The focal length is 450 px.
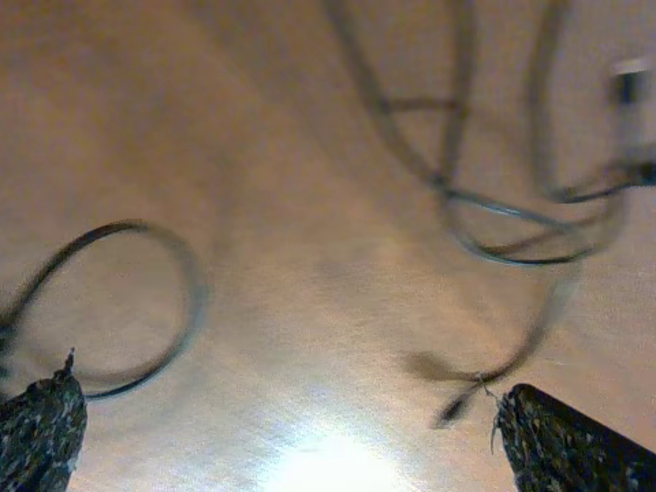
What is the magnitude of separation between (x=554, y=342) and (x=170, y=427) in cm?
22.0

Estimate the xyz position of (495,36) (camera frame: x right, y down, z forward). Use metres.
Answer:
(0.080, -0.100, 0.215)

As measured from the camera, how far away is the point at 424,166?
21.6 centimetres

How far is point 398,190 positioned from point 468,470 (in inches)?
6.97

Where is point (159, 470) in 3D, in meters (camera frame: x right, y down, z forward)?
(-0.079, 0.105, 0.202)

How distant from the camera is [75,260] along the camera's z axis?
0.172 meters

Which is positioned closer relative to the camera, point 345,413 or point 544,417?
point 544,417

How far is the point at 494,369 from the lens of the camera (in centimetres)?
25.8

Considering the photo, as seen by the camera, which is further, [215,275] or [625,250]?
[625,250]

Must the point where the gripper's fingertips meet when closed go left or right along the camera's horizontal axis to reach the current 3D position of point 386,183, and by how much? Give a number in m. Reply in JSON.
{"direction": "right", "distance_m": 0.033}

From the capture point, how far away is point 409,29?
200 mm

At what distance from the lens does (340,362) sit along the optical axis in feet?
0.732

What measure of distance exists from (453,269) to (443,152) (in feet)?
0.199

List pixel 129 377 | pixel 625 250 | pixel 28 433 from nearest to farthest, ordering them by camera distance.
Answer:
pixel 28 433, pixel 129 377, pixel 625 250

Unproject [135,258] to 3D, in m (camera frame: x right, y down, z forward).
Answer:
(-0.080, 0.005, 0.180)

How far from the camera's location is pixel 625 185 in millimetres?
264

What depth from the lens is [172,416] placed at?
0.199 meters

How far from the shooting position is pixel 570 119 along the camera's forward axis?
241 millimetres

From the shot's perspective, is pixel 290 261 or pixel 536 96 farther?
pixel 536 96

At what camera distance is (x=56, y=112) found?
159 mm

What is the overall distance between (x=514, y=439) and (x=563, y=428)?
0.77 inches

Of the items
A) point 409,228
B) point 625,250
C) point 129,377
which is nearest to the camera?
point 129,377

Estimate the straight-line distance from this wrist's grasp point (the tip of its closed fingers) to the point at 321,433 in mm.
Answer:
147

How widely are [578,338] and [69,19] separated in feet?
1.009

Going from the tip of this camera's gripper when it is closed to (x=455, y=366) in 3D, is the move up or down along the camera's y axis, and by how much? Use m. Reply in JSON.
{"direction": "down", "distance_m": 0.033}

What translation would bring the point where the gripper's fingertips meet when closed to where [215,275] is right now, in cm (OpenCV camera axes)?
(-4.3, -2.1, 9.7)

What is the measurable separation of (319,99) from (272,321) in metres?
0.102
